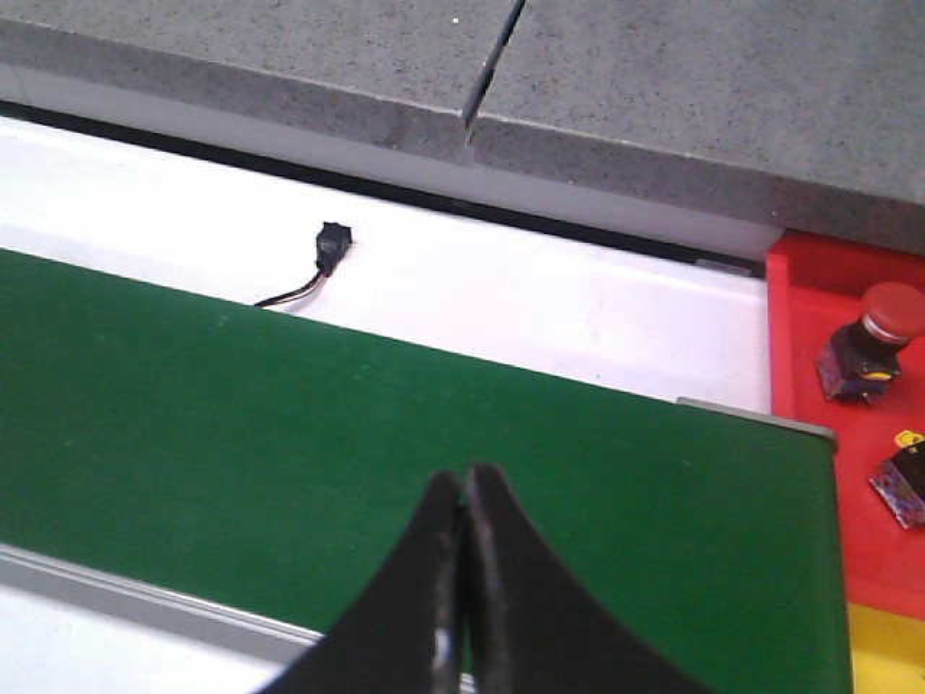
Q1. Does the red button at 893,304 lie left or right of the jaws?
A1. Right.

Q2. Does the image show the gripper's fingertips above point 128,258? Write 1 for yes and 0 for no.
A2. 0.

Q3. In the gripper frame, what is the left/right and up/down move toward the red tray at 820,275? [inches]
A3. Right: 9.5 in, then down: 2.6 in.

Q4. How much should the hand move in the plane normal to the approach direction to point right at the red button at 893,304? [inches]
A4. Right: 9.2 in, then down: 2.1 in.

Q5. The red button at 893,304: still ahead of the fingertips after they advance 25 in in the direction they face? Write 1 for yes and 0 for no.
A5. 0

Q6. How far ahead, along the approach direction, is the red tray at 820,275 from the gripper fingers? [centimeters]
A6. Around 37.4 cm.

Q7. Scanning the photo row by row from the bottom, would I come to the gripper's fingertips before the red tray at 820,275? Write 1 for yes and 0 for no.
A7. 1.

